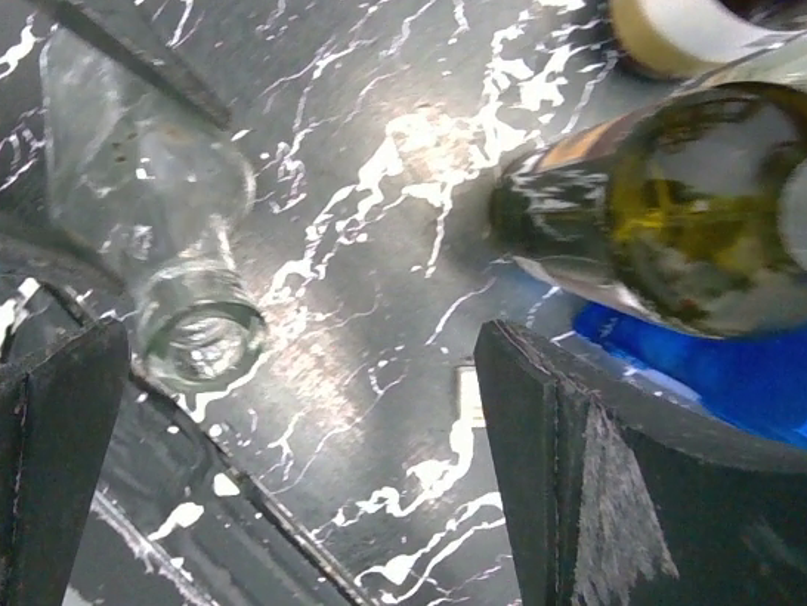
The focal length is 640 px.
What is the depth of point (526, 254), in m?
0.297
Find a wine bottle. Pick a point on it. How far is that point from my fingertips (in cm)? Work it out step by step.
Where the fingertips would meet: pixel (302, 333), depth ≈ 14.9 cm
Wine bottle: pixel (707, 213), depth ≈ 16.1 cm
Forward = object depth − fingertip depth = 16.1 − 14.9 = 1.2 cm
Right of the fingertips ≈ 10.2 cm
Down from the fingertips ≈ -2.9 cm
Distance = √(forward² + right² + down²) = √(1.2² + 10.2² + (-2.9)²) = 10.7 cm
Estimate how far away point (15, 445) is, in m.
0.095
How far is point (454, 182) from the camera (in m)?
0.362
